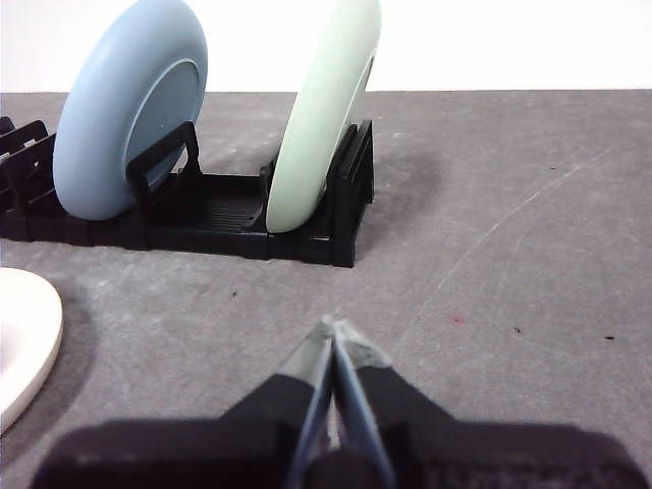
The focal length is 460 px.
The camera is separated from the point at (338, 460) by 8.2 inches.
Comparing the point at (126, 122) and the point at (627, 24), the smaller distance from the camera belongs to the point at (126, 122).
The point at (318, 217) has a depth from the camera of 14.3 inches.
